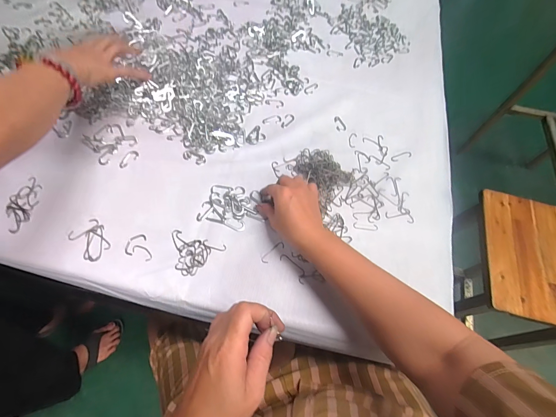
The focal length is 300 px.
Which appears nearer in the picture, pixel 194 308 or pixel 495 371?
pixel 495 371

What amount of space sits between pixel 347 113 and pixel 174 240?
0.404m

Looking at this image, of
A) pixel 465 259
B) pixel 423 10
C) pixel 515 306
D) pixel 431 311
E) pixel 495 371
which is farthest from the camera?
pixel 465 259

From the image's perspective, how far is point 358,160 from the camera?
0.546 meters

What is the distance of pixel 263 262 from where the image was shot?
44.7cm

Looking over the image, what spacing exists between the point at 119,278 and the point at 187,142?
24.6cm

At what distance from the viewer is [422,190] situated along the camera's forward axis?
51.7 centimetres

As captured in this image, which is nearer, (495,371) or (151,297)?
(495,371)

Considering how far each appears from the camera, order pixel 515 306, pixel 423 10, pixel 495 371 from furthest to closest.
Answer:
pixel 423 10 > pixel 515 306 > pixel 495 371

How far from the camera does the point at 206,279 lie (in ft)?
1.415

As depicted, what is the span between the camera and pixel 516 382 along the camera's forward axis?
0.234m

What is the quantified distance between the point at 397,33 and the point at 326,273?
2.138 ft

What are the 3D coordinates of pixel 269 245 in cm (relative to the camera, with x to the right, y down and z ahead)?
(-1.4, 5.7, 46.0)

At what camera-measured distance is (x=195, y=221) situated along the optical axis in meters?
0.469

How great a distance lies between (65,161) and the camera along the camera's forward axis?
49.4cm

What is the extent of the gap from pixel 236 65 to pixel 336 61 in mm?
220

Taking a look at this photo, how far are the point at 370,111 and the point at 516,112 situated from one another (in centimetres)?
123.9

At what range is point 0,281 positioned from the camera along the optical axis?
101.7cm

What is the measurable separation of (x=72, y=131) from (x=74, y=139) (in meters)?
0.025

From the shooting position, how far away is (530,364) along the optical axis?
1179 mm

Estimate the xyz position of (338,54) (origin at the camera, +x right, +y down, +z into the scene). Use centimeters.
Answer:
(13.6, -34.5, 67.5)

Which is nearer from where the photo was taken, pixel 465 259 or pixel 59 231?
pixel 59 231

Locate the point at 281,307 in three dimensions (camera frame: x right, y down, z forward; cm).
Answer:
(0.5, 13.8, 42.1)
